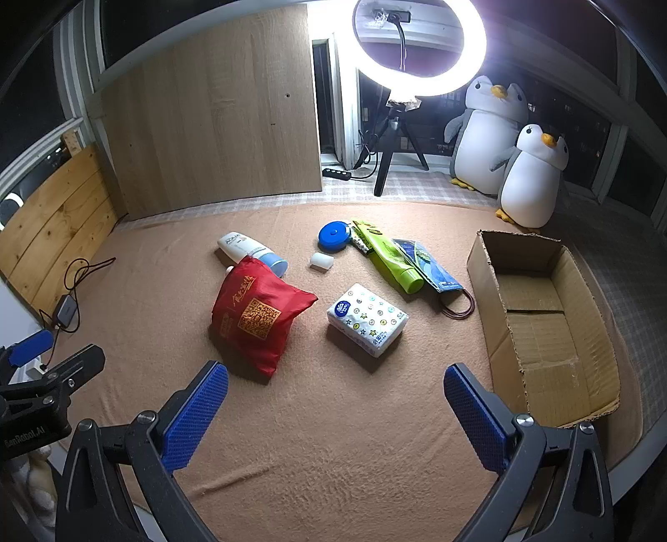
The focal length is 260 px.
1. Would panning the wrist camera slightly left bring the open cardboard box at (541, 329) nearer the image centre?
no
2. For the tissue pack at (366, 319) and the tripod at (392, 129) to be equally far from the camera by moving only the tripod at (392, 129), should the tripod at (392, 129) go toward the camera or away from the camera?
toward the camera
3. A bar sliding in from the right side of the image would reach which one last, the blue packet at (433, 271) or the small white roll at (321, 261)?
the small white roll
